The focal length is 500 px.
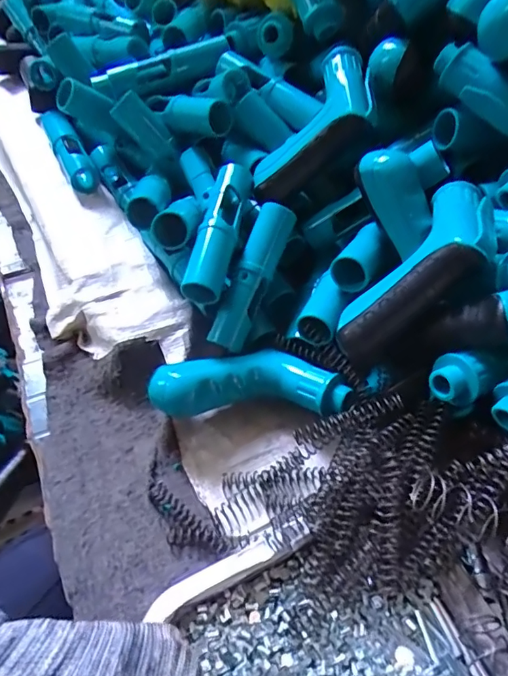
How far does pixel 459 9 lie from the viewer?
0.370m

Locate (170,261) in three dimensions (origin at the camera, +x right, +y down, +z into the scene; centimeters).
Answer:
(-7.1, -6.5, 42.3)

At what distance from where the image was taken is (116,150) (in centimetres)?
51.9

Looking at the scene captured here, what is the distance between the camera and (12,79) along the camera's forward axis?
650 mm

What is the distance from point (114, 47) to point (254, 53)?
15.8 cm

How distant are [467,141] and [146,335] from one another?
0.291 meters

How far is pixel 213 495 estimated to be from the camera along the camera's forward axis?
0.347 metres

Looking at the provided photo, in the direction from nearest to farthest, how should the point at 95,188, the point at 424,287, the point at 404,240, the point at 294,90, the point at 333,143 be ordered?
1. the point at 424,287
2. the point at 404,240
3. the point at 333,143
4. the point at 294,90
5. the point at 95,188

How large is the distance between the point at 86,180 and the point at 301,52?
0.238 metres

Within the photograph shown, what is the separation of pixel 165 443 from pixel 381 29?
373 mm

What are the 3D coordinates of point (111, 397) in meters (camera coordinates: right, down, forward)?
(-0.113, 0.047, 0.395)

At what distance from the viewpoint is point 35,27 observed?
2.101 ft

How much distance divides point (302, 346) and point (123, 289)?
0.160 meters

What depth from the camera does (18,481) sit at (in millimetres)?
614

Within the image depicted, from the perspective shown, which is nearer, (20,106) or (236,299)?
(236,299)

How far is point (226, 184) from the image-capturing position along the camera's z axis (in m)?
0.399

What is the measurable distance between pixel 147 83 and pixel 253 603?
455 mm

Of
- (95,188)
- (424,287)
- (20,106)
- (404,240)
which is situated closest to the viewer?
(424,287)

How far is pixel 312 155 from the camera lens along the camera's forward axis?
39.2cm

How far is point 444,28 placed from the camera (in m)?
0.381

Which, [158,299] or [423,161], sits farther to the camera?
[158,299]

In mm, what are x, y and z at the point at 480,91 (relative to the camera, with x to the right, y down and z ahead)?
(160, -174, 352)

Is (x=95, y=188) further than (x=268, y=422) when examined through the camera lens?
Yes
